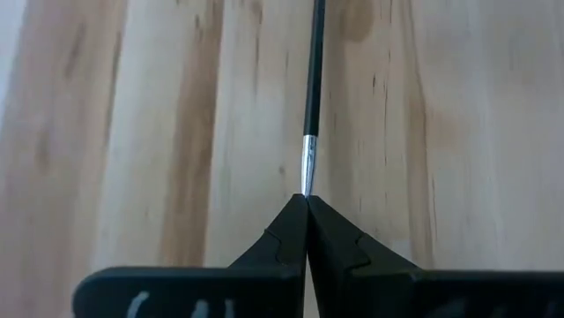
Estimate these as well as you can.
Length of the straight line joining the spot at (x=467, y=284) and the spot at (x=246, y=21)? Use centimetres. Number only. 13.4
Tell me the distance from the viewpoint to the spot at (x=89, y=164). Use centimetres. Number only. 11.5
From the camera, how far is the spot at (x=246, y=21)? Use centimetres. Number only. 13.4
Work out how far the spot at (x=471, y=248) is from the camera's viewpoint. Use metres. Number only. 0.122
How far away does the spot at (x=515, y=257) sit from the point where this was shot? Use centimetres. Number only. 12.3
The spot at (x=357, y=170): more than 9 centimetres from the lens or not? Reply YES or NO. YES
